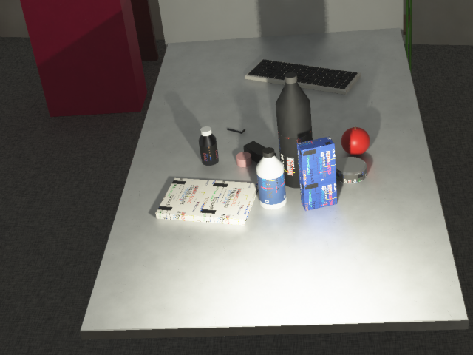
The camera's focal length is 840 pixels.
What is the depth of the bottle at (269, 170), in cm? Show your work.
Real size ≈ 16.4 cm
Opposite edges: (268, 147), (273, 208)
Size in the image = √((273 - 268)² + (208 - 147)²) = 61 px
Depth = focal length · real size / size in the image = 840 · 16.4 / 61 = 225.8 cm
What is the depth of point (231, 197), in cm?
217.6
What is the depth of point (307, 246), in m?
2.004
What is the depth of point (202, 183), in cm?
224.4
